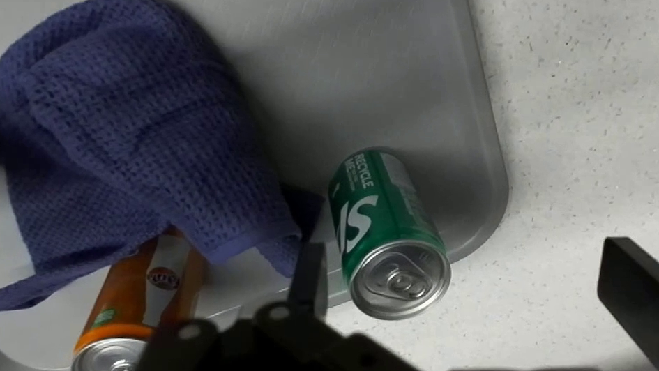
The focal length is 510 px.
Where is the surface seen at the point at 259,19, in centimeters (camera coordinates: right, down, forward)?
(-3.9, -9.3, 29.3)

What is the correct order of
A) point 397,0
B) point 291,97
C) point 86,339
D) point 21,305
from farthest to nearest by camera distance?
point 21,305, point 291,97, point 397,0, point 86,339

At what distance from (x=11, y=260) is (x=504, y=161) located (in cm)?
34.6

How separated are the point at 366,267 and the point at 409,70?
5.12 inches

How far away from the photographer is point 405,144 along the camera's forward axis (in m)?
0.339

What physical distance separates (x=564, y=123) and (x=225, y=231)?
0.242 metres

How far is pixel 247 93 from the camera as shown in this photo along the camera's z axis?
31.4 centimetres

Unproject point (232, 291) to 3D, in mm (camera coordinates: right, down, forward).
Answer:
(-73, 81, 390)

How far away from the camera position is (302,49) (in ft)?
0.994

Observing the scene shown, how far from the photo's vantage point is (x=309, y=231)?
35.3 cm

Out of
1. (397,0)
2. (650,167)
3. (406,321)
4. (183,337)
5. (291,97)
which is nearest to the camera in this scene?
(183,337)

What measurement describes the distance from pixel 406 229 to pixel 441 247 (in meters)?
0.022

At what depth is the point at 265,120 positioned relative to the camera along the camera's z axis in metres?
0.324

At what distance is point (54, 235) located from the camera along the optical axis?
0.342 metres

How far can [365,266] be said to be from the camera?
0.840ft

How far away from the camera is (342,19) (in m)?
0.296

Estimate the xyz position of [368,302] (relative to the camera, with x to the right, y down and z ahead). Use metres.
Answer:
(0.021, 0.062, 0.267)

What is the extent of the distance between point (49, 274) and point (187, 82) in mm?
146

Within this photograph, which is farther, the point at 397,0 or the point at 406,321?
the point at 406,321

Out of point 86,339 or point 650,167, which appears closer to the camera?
point 86,339

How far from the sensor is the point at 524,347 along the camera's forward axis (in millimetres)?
453

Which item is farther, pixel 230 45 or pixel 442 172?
pixel 442 172

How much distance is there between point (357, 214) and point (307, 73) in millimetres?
94
